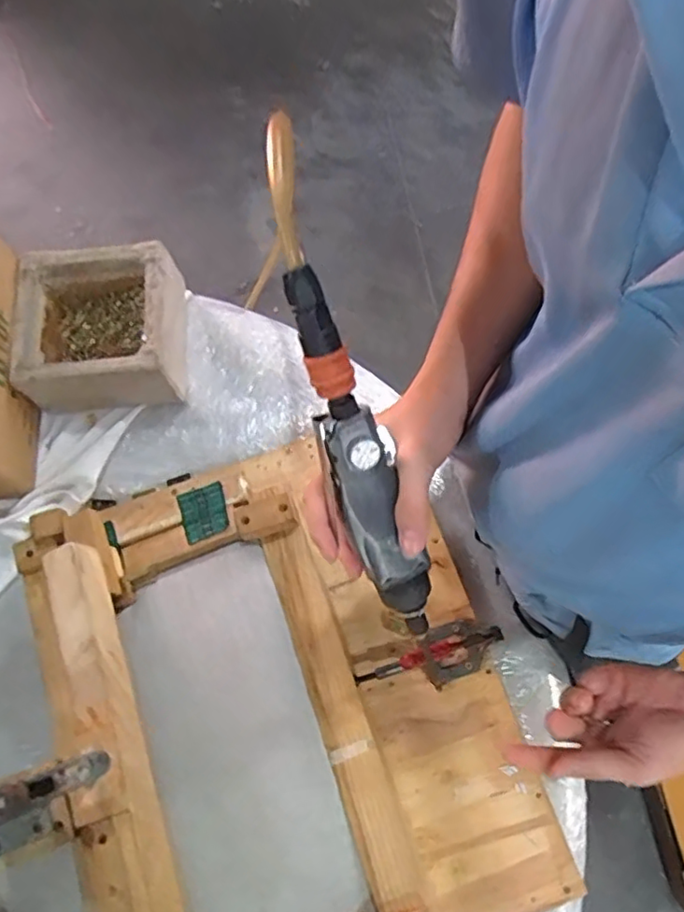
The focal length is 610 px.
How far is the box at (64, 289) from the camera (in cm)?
69.8
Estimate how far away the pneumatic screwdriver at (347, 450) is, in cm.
42.0
